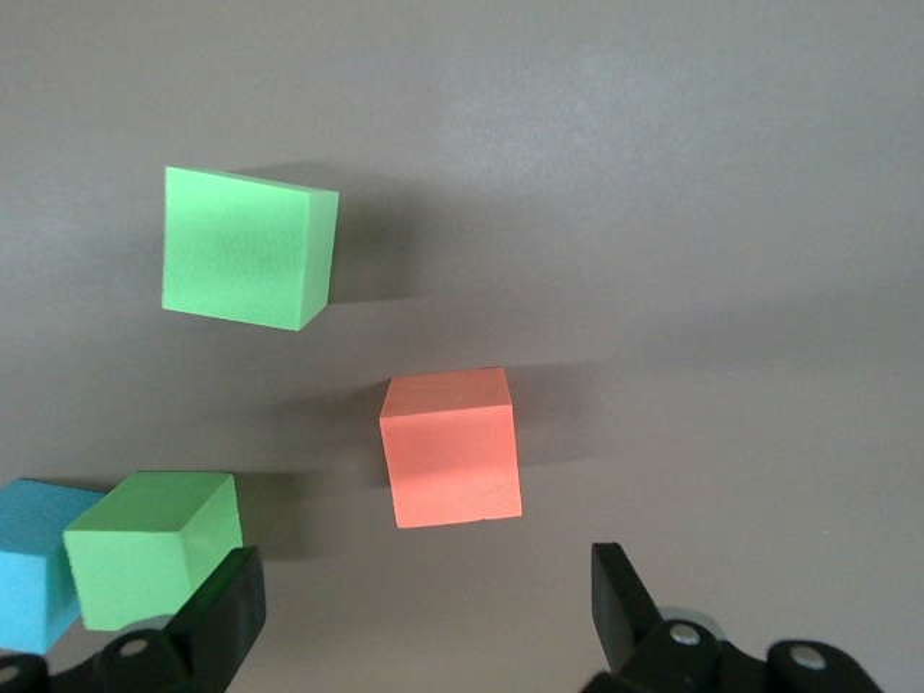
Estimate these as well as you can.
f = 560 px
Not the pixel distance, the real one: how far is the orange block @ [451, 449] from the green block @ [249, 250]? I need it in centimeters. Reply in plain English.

Between the orange block @ [451, 449] and the green block @ [249, 250], the distance is 12.6 cm.

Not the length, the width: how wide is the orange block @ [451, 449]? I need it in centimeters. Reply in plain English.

The orange block @ [451, 449] is roughly 6.3 cm across.

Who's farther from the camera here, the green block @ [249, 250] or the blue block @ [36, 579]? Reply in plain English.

Checking the green block @ [249, 250] against the blue block @ [36, 579], the farther from the camera turns out to be the blue block.

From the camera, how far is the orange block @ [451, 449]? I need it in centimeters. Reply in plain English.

The z-distance from the camera to the orange block @ [451, 449] is 26.4 cm.

